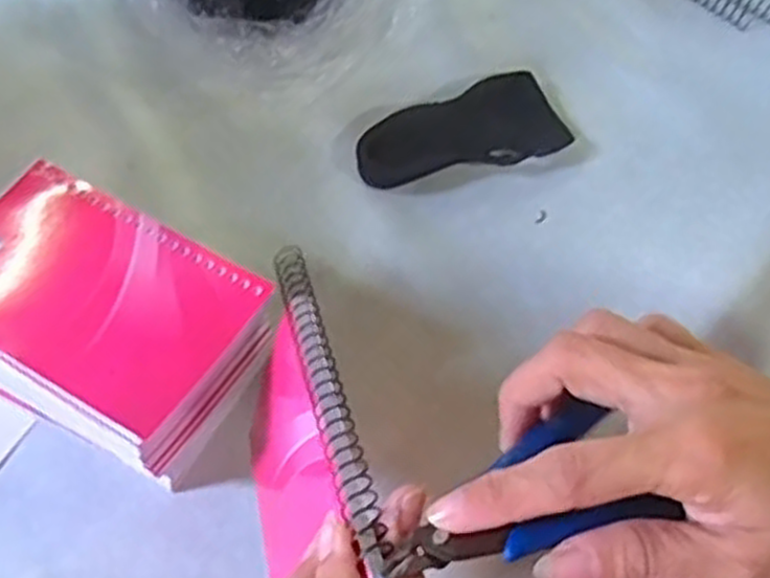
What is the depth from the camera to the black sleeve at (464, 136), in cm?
47.3
